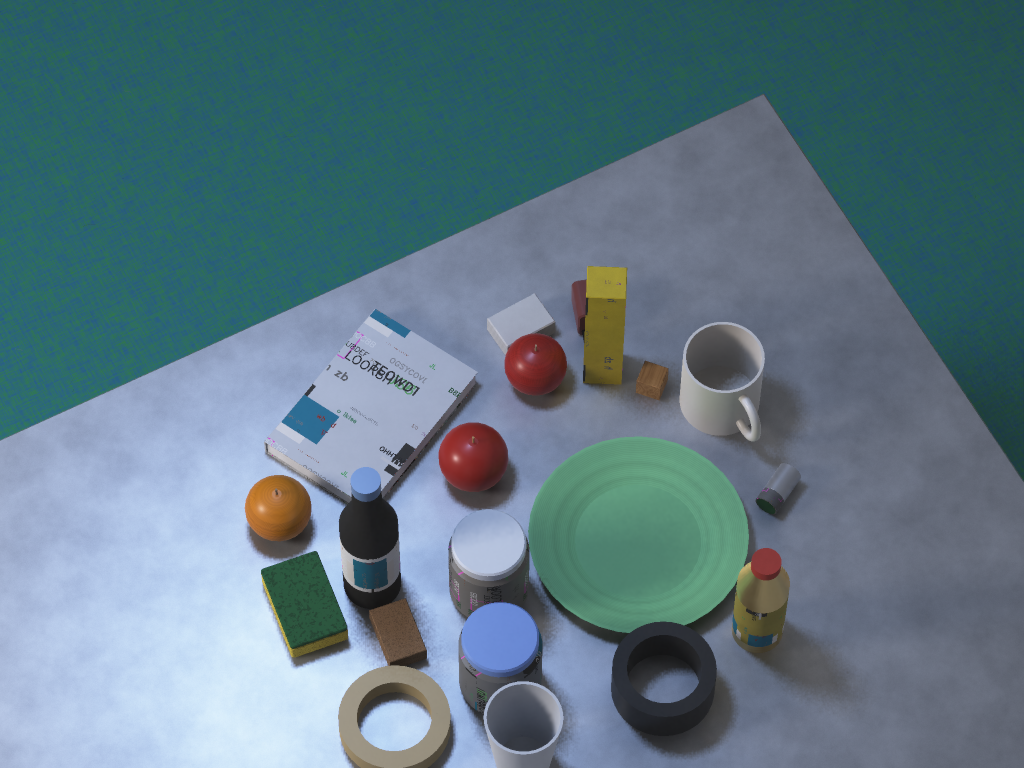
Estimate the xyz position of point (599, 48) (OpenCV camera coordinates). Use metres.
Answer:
(0.119, -0.455, 5.307)

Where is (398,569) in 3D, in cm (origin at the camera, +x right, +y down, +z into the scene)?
(-11.6, 19.0, 401.3)

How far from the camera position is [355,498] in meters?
3.873

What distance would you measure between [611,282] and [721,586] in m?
0.334

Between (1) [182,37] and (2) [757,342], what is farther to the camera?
(1) [182,37]

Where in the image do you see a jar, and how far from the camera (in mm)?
(488,561), 3952 mm

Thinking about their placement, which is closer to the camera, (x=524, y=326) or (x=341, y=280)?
(x=524, y=326)

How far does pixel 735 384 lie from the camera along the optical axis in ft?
13.690

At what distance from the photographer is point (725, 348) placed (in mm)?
4149

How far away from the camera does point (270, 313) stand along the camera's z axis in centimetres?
510.5

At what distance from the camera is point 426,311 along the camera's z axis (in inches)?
166.14

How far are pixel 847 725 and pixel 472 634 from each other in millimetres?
400

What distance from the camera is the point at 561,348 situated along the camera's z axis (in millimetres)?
4146

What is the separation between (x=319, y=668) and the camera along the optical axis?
4.015m

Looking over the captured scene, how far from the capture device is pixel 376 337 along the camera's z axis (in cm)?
417.7

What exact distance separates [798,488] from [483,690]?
0.427 metres

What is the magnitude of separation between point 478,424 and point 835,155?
1279 mm

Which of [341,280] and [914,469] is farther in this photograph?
[341,280]
